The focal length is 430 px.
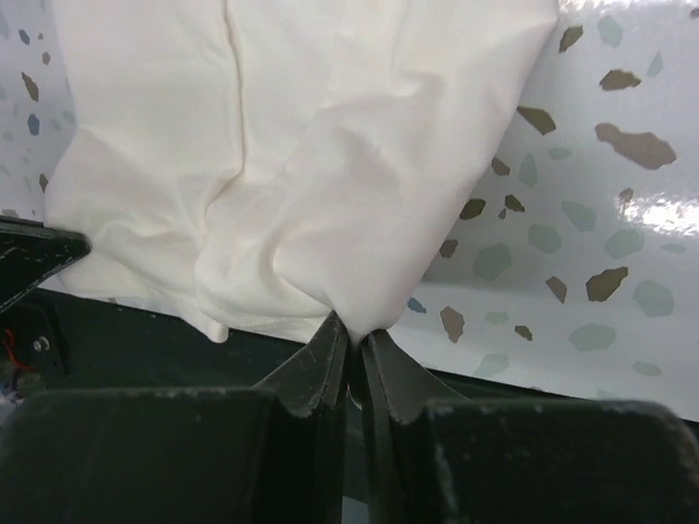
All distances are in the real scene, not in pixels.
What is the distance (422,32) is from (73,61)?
217 millimetres

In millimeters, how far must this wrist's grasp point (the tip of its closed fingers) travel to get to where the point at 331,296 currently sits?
16

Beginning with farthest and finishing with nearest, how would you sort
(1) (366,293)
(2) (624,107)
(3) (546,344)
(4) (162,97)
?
(4) (162,97)
(3) (546,344)
(2) (624,107)
(1) (366,293)

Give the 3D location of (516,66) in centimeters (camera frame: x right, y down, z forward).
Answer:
(6.1, -7.8, 16.5)

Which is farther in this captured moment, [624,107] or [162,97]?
[162,97]

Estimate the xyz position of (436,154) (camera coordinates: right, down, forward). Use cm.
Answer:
(3.1, -4.6, 17.1)

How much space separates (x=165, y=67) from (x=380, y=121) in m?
0.138

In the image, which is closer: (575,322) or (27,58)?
(575,322)

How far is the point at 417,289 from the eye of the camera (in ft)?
0.752

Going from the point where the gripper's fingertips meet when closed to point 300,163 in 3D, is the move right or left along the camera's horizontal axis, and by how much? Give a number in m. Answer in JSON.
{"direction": "left", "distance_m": 0.026}

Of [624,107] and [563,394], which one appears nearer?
[624,107]

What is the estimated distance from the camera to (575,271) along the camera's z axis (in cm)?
19.4

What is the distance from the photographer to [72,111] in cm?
28.4

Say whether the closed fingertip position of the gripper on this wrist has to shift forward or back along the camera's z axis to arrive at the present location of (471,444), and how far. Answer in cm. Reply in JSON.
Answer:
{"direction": "back", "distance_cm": 11.1}

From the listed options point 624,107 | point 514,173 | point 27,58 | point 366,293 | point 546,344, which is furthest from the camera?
point 27,58

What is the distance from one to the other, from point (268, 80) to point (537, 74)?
0.128 meters

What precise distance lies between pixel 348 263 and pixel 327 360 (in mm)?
51

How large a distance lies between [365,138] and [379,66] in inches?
1.36

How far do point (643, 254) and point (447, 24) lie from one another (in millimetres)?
127

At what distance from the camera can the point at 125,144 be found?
0.261 metres

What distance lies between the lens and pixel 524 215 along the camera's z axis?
0.639 ft

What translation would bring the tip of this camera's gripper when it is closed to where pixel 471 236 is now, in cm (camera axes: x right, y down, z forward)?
(5.6, -3.4, 5.8)

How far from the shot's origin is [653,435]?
0.032 metres

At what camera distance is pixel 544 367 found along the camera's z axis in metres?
0.216

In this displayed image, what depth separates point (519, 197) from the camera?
0.634ft

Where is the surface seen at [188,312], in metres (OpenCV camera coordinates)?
(-0.106, 0.027, 0.268)

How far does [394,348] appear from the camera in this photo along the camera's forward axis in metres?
0.106
